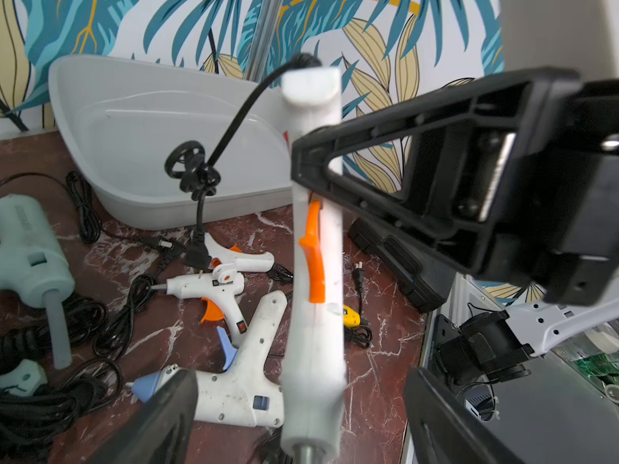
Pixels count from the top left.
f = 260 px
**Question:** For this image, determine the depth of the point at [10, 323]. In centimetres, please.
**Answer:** 25.6 centimetres

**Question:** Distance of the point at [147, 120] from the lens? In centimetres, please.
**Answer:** 51.1 centimetres

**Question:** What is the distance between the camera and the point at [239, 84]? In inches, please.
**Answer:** 24.3 inches

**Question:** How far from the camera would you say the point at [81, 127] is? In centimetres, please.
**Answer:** 42.2 centimetres

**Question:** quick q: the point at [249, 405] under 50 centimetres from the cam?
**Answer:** yes

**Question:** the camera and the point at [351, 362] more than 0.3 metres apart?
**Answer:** yes

